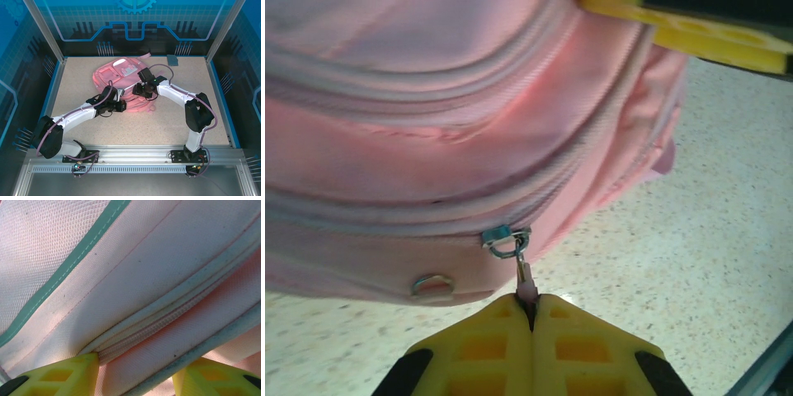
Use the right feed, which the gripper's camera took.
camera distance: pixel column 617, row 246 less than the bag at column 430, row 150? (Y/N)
N

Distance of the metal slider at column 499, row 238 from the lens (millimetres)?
146 mm

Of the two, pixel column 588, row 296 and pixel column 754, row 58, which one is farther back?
Pixel column 588, row 296

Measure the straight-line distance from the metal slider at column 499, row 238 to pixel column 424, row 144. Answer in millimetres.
52 mm

